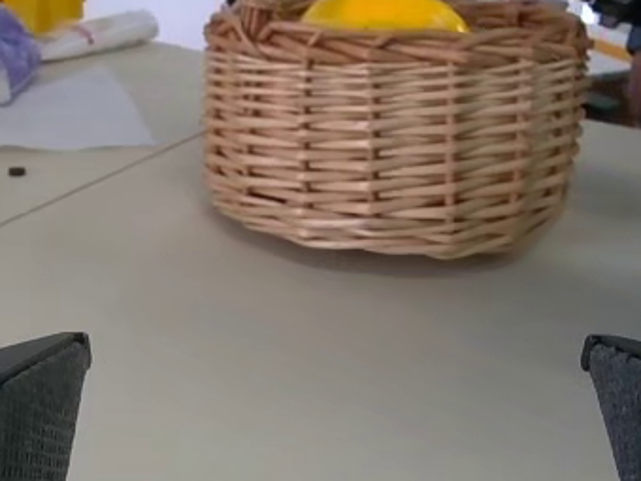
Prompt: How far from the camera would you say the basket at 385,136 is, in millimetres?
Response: It's 334 mm away.

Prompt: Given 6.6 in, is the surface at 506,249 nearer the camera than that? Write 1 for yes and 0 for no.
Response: 0

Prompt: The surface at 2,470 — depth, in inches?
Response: 2.8 in from the camera.

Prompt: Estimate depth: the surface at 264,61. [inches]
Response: That's 13.5 in.

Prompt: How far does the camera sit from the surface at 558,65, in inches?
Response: Estimated at 13.7 in.

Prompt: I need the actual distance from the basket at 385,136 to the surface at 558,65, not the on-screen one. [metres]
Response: Somewhere around 0.085 m.

